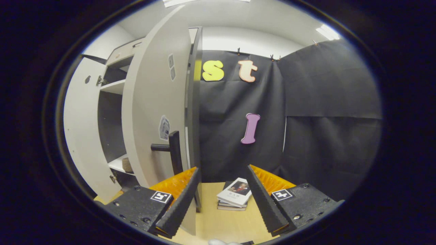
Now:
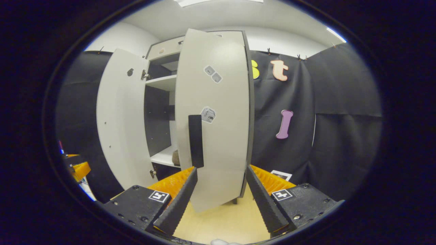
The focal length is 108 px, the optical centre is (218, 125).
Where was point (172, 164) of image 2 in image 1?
[124, 171]
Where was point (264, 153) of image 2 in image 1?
[229, 160]
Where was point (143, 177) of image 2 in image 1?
[101, 183]
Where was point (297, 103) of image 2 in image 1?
[265, 106]
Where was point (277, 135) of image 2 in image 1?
[242, 140]
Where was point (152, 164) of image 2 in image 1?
[111, 169]
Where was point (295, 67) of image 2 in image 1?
[266, 68]
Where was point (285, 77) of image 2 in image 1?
[253, 78]
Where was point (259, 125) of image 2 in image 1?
[221, 129]
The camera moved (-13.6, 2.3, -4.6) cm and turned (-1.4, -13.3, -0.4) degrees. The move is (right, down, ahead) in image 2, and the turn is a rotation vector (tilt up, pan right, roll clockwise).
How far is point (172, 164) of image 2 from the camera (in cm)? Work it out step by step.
Same point in image 1: (124, 171)
Lens distortion: too large to triangulate
Estimated depth ≈ 44.3 cm
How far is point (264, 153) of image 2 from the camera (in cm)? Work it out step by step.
Same point in image 1: (229, 160)
Lens distortion: too large to triangulate
Estimated depth ≈ 91.1 cm
